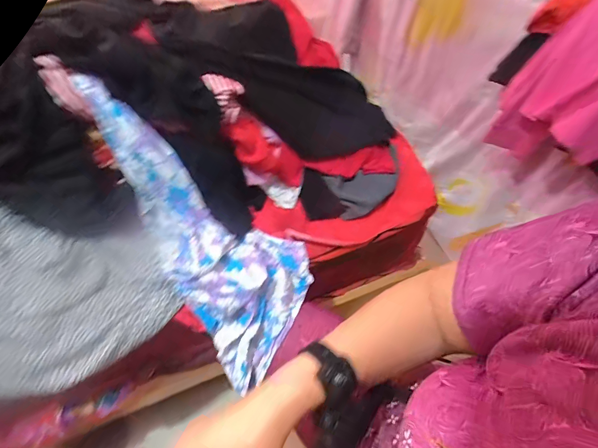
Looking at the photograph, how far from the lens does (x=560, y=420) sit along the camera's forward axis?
18.4 cm

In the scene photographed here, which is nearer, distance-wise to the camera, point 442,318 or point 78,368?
point 442,318

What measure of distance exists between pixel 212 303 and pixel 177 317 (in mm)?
65

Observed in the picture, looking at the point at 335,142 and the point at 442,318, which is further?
the point at 335,142

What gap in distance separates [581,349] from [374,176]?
50.2cm

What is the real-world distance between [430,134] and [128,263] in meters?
1.045

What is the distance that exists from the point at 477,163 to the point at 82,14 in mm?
967

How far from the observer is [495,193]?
35.25 inches

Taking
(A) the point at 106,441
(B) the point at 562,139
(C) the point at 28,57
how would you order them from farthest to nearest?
(A) the point at 106,441 > (B) the point at 562,139 > (C) the point at 28,57

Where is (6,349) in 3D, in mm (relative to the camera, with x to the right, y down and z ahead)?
(-365, 156, 424)

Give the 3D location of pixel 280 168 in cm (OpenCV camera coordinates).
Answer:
(-3.3, -9.9, 60.2)

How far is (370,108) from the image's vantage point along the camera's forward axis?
27.68 inches

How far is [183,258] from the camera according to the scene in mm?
467

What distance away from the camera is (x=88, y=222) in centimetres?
50.4

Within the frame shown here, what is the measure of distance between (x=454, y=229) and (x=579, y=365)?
100.7 centimetres

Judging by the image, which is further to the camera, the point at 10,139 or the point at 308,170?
the point at 308,170

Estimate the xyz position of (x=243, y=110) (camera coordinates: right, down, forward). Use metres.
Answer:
(-0.087, -0.179, 0.535)

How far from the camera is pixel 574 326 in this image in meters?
0.184

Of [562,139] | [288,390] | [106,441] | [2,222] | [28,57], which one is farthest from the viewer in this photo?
[106,441]

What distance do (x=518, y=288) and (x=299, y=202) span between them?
1.420ft

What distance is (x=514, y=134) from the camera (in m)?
0.669

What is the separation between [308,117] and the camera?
0.638 meters

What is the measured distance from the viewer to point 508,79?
30.29 inches
